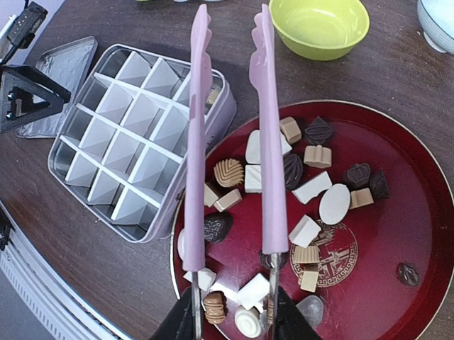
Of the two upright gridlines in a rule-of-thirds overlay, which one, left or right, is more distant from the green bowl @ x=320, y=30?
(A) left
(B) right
A
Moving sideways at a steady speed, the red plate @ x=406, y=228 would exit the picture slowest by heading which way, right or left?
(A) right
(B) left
B
